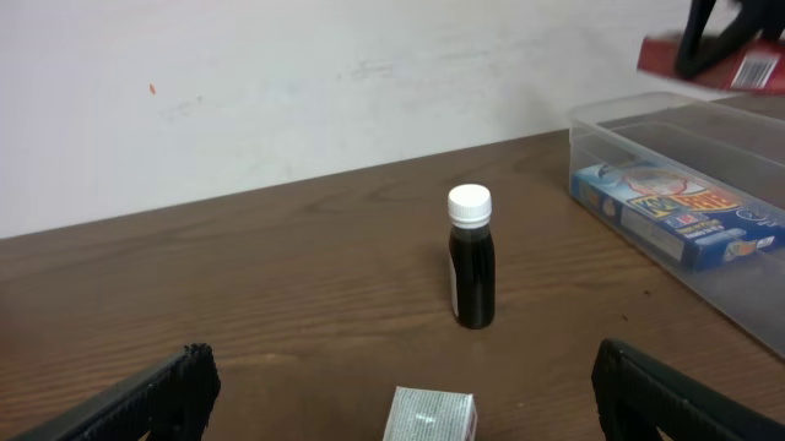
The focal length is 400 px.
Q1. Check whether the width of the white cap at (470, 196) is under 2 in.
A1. yep

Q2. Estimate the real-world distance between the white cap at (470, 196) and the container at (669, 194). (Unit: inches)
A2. It comes to 7 in.

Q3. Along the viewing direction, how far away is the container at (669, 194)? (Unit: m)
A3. It's about 0.32 m away.

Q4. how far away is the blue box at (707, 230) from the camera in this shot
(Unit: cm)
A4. Maybe 29 cm.

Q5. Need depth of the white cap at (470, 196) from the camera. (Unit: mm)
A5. About 276 mm from the camera.

